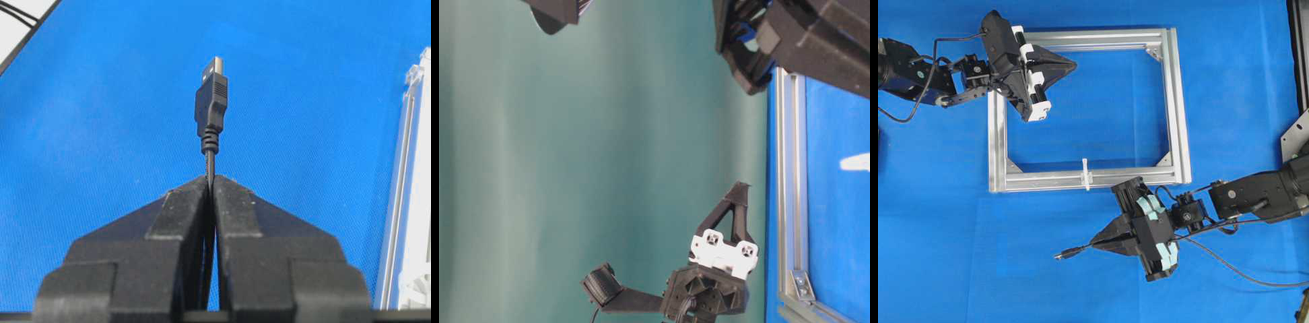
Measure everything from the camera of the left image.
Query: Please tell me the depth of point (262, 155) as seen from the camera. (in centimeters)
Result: It's 26.7 cm away.
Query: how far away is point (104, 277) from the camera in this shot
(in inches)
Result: Looks like 3.1 in.
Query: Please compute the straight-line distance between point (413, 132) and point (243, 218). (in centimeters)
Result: It comes to 19.5 cm.
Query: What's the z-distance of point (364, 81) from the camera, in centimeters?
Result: Looks like 30.5 cm.
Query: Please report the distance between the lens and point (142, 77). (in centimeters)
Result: Maybe 28.8 cm.
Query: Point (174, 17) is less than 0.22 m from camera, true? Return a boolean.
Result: False
